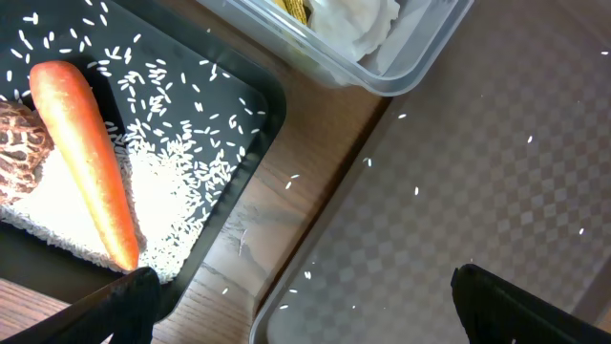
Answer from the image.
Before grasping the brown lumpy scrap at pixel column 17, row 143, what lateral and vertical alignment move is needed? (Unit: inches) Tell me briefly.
It needs 6.9 inches to the left and 0.3 inches up.

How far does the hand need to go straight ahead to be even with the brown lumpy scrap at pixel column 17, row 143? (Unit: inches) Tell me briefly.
Roughly 4.0 inches ahead of the tips.

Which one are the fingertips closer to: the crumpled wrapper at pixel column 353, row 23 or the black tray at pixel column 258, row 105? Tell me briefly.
That would be the black tray.

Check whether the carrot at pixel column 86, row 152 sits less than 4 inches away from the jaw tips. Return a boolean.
False

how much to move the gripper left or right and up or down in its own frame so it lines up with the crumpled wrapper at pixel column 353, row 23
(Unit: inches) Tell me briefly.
It's 1.3 inches to the right and 2.8 inches up.

